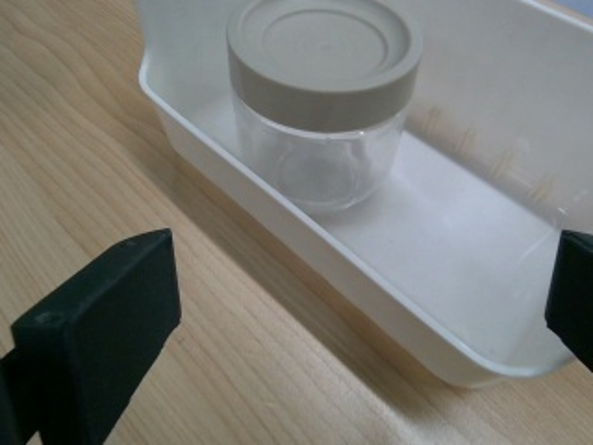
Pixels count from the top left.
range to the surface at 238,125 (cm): 19
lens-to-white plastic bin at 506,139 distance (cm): 22
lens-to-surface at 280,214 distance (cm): 17
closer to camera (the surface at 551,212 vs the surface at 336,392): surface at 336,392
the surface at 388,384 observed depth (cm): 17
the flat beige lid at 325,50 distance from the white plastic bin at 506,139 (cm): 12
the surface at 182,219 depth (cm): 22
